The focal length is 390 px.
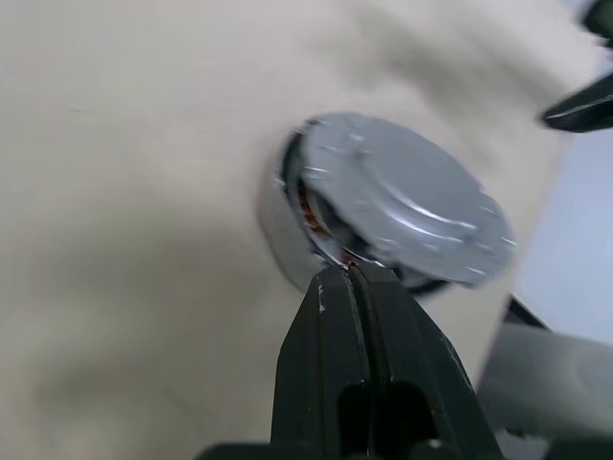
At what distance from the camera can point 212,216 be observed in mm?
149

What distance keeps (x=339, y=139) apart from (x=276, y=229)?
0.042 metres

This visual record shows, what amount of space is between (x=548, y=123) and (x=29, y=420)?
0.606 ft

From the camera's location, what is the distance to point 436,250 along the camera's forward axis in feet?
0.445

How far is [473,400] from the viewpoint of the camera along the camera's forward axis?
0.060 metres

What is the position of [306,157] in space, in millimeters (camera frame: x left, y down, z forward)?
(0, -26, 142)

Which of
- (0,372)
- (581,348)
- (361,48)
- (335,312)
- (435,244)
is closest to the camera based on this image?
(335,312)

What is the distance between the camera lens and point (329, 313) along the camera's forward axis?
2.86 inches

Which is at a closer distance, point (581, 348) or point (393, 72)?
point (393, 72)

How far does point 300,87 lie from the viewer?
0.683 ft

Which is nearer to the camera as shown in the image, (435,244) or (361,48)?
(435,244)

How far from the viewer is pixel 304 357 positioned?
6.6 cm

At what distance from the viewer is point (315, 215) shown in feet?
0.475

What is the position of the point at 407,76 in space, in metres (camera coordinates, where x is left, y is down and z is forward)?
(-0.066, -0.100, 0.255)

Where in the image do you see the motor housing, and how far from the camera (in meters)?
(282,204), 0.147 meters

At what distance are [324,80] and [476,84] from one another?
13.7 centimetres

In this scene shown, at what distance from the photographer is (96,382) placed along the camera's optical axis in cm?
11.0

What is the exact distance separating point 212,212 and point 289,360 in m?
0.093
